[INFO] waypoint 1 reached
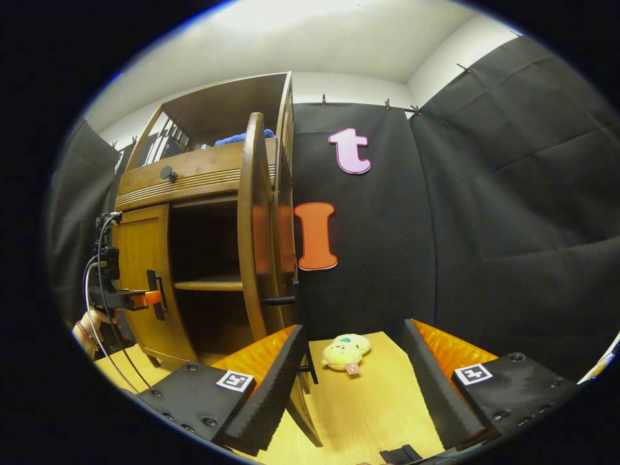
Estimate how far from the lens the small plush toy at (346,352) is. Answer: 558 mm
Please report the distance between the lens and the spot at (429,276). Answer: 844 mm
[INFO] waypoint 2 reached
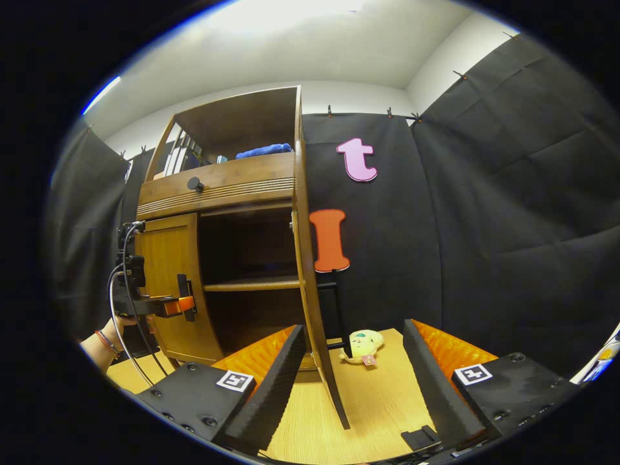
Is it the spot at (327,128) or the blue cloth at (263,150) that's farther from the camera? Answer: the spot at (327,128)
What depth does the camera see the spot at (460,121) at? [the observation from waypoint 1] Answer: 654 mm
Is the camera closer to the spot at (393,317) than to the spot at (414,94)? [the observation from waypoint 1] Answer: yes
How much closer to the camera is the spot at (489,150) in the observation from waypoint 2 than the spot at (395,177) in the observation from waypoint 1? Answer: 397 mm
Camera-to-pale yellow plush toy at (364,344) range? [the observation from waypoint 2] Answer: 613 mm
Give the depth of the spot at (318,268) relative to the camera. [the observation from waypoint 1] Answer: 914 mm
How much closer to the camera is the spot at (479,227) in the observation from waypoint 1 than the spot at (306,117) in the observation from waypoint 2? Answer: 580 mm
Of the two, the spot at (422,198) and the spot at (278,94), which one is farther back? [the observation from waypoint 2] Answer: the spot at (422,198)
